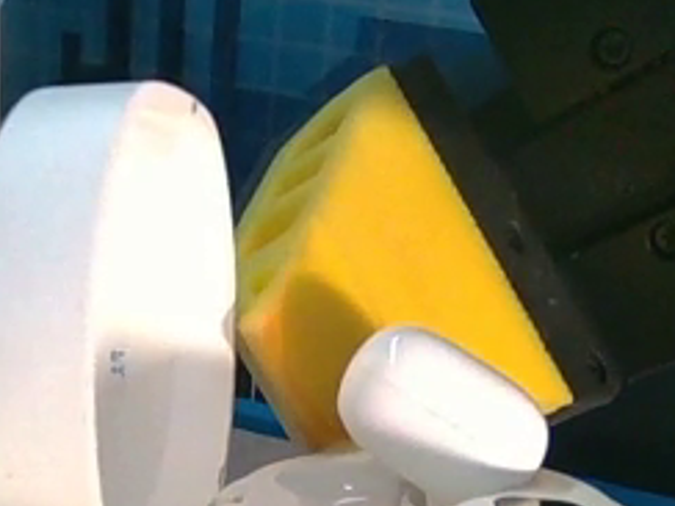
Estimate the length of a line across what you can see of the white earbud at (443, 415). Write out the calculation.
Physical size ≈ 1.3 cm
Edges: (396, 471), (485, 366)
Size in pixels = √((485 − 396)² + (471 − 366)²) = 138 px
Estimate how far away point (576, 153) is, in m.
0.17
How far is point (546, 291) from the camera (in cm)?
17.1
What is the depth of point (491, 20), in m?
0.17
